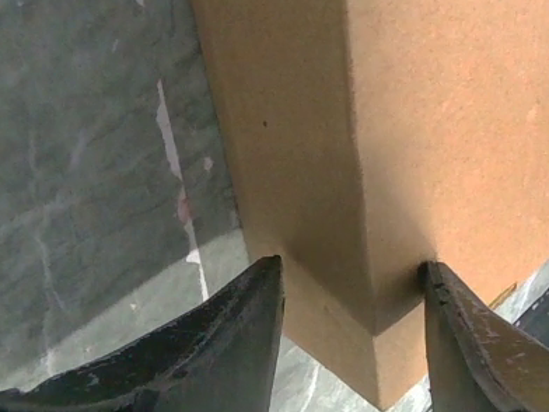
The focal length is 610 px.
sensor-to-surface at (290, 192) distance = 5 in.
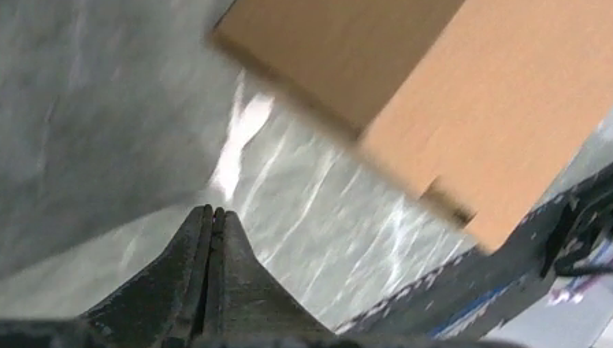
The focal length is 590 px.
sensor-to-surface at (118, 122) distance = 5 in.
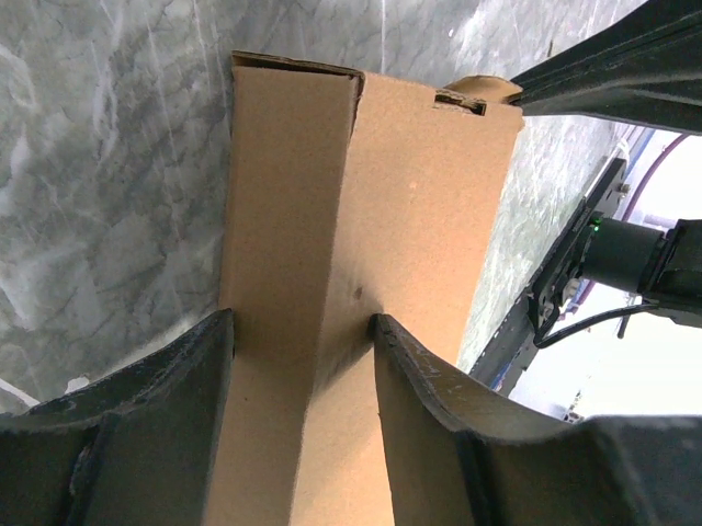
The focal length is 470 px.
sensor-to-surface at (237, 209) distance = 5 in.
